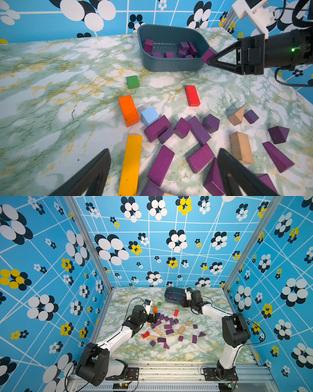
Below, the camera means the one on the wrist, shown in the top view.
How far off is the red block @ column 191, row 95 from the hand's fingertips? About 9.6 inches
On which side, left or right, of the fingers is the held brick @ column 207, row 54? Right
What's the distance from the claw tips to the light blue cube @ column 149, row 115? About 5.9 inches
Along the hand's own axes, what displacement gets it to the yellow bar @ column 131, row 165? 2.2 inches to the left, 4.5 inches down, 2.3 inches forward
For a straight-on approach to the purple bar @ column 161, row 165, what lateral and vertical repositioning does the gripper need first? 0.1 inches to the left, 4.9 inches down
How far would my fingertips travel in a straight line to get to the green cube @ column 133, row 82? About 9.2 inches
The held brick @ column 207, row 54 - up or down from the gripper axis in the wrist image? Up
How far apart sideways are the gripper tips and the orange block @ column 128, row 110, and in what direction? 2.8 inches to the left
